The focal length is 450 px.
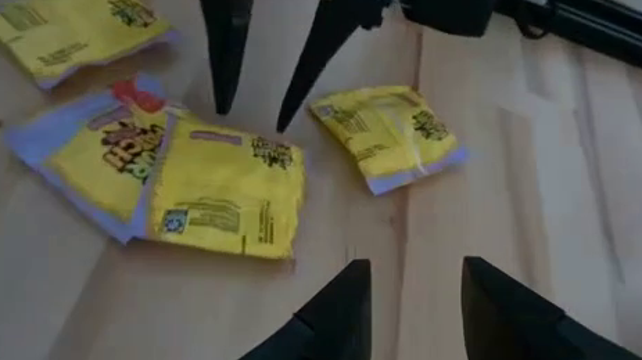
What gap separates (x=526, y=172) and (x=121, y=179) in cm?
24.4

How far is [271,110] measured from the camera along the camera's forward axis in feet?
0.900

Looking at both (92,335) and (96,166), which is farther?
(96,166)

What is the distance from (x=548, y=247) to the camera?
0.862 feet

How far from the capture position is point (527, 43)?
0.392 m

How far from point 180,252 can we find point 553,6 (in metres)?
0.387

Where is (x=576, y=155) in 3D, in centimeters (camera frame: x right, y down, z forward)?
(19.0, -1.8, 31.9)

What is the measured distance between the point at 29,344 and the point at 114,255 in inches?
1.74

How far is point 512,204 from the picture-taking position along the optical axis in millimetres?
276

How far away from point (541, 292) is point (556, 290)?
0.012 meters

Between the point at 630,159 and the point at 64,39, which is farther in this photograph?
the point at 630,159

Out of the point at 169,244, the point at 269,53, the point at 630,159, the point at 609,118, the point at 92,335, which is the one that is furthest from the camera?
the point at 609,118

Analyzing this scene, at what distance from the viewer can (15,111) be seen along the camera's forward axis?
235 millimetres

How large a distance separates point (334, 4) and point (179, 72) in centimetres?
11.6

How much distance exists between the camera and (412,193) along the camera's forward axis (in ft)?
0.859

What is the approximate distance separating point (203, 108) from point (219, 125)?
1.4 centimetres

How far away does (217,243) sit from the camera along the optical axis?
0.650 feet

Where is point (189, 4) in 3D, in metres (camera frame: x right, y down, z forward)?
(-0.086, -0.116, 0.312)

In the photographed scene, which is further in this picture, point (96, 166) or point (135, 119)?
point (135, 119)

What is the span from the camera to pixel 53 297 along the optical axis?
189 millimetres

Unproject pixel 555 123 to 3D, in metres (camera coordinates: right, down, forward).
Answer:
(0.182, -0.044, 0.335)

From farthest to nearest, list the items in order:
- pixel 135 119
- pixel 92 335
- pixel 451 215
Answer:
1. pixel 451 215
2. pixel 135 119
3. pixel 92 335

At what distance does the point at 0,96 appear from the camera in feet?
0.781
